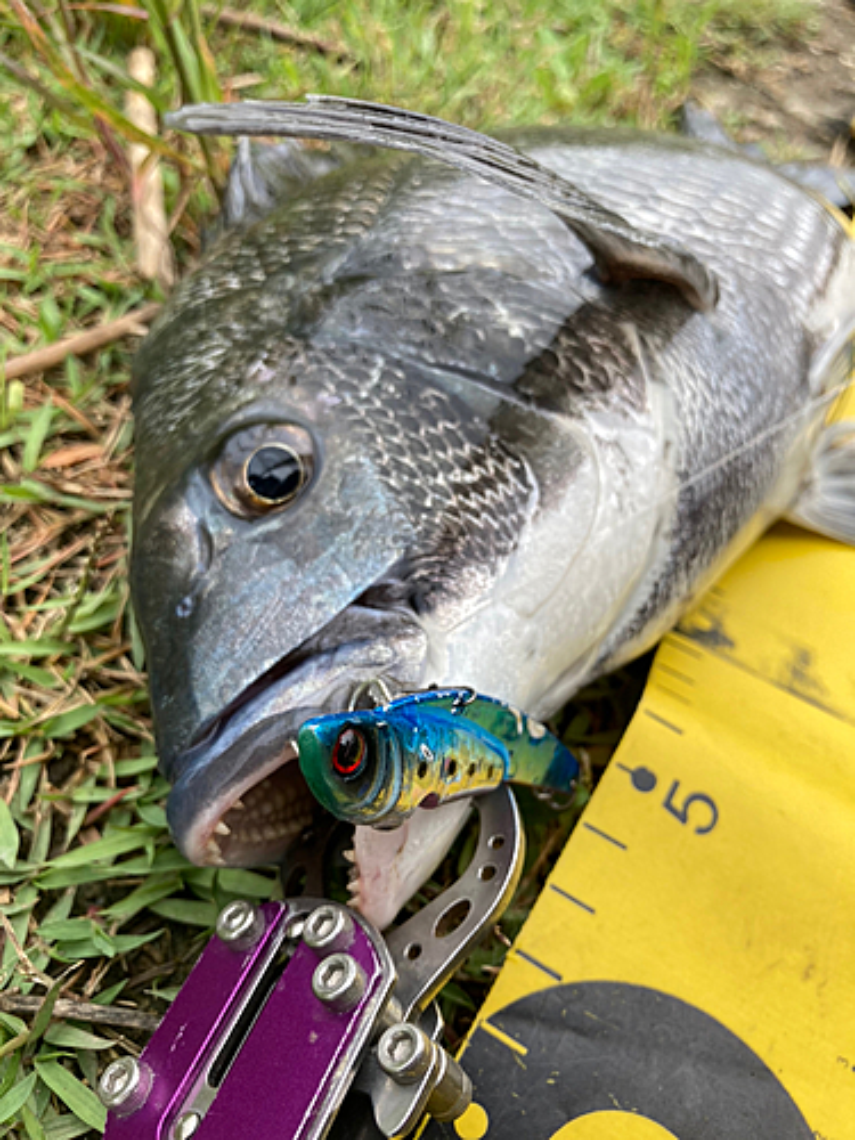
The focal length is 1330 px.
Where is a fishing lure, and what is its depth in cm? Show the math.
Location: (425, 755)
Endpoints: (302, 764), (562, 744)
Apparent size = √((562 − 302)² + (764 − 744)²) = 261 px
True size ≈ 3.8 cm
Distance from the camera = focal length × true size / apparent size = 1330 × 3.8 / 261 = 19.4 cm
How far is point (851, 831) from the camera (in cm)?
26.9
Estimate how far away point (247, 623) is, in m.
0.21
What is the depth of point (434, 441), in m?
0.23
